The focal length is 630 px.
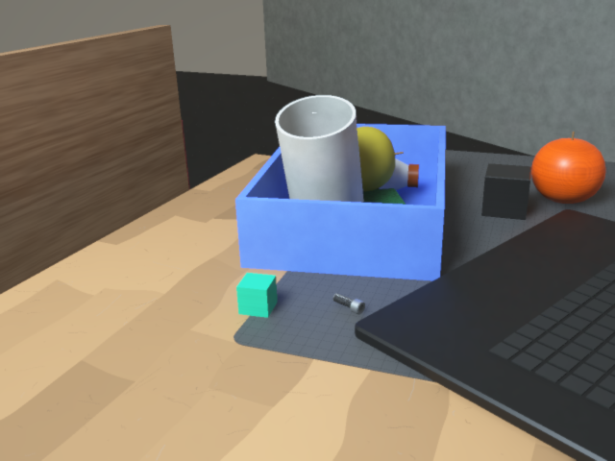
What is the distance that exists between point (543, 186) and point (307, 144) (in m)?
0.328

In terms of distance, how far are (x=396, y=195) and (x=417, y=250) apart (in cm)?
14.8

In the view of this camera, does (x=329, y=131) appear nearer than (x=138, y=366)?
No

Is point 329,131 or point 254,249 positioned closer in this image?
point 254,249

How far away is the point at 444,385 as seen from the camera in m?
0.460

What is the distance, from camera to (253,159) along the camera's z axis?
38.80 inches

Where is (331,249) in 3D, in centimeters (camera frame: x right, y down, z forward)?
(2.3, 1.8, 61.9)

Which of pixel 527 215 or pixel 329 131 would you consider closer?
pixel 329 131

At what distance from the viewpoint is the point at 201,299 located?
1.946 feet

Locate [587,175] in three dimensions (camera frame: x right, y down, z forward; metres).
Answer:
(0.326, -0.064, 0.735)

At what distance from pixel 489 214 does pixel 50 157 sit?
1.852ft

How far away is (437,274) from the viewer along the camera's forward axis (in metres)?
0.607

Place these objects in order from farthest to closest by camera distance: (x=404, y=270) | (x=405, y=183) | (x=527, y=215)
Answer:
(x=405, y=183), (x=527, y=215), (x=404, y=270)

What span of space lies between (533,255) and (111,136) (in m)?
0.614

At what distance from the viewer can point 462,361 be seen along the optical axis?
471 mm

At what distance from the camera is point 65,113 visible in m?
0.841

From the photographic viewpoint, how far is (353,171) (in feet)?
2.108

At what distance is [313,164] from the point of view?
0.618m

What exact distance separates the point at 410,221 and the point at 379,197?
0.477ft

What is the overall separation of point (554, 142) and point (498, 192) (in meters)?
0.103

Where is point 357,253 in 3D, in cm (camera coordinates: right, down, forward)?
(4.9, 2.2, 61.5)

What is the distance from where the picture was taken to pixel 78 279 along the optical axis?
0.636m

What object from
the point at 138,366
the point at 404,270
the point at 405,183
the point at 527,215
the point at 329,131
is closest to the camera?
the point at 138,366
